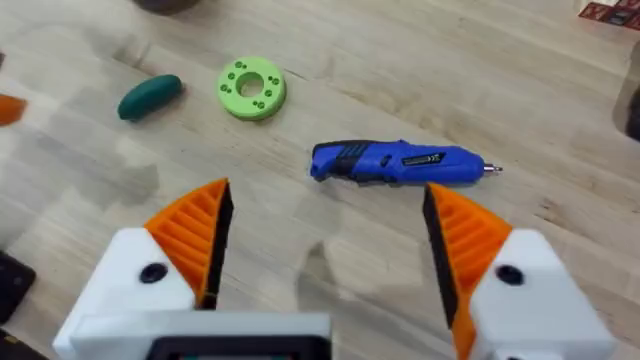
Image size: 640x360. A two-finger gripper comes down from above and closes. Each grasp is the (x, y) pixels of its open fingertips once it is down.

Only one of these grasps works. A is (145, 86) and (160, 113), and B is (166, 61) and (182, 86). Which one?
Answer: A

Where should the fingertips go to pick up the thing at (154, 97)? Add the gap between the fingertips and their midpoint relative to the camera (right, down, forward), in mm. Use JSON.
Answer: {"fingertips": [[155, 74], [176, 112]], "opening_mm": 69, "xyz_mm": [-217, -112, 500]}

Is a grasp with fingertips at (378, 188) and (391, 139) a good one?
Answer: Yes

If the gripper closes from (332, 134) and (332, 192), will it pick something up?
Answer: No

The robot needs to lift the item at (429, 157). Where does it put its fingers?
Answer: [[392, 134], [393, 193]]

